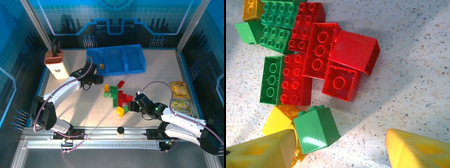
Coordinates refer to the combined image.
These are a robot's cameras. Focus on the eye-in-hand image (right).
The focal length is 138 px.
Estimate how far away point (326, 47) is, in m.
0.16
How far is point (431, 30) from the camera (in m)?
0.13
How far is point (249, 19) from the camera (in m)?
0.21
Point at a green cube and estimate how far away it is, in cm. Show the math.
Location: (316, 128)
Edges: (309, 108), (322, 148)
Apparent size = sqrt((322 - 309)^2 + (148 - 108)^2) = 42 px
Actual size: about 4.2 cm
Distance = focal length * actual size / apparent size = 138 * 4.2 / 42 = 13.8 cm
